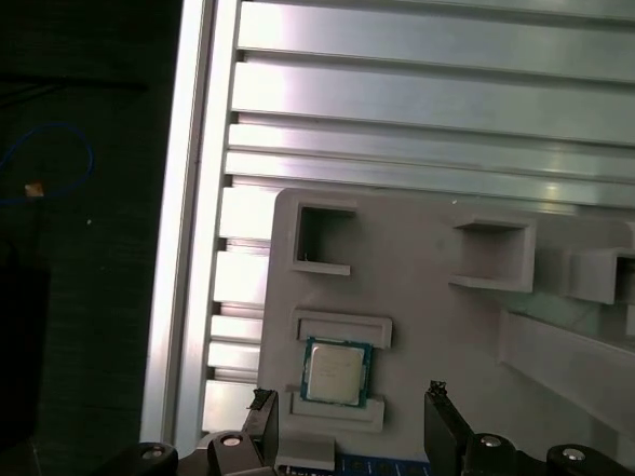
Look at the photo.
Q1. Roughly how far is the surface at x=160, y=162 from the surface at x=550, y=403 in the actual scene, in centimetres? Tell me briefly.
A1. Close to 109.3 centimetres.

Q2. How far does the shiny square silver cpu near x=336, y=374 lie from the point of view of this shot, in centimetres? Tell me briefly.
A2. That's 24.1 centimetres.

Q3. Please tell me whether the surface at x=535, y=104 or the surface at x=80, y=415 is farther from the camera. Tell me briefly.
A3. The surface at x=80, y=415, by depth.

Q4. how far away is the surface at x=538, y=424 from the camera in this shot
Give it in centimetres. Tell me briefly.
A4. About 25.1 centimetres.

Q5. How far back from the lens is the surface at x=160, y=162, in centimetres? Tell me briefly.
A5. The surface at x=160, y=162 sits about 114.2 centimetres away.

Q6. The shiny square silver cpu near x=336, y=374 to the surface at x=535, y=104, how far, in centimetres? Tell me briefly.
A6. 20.6 centimetres or so.

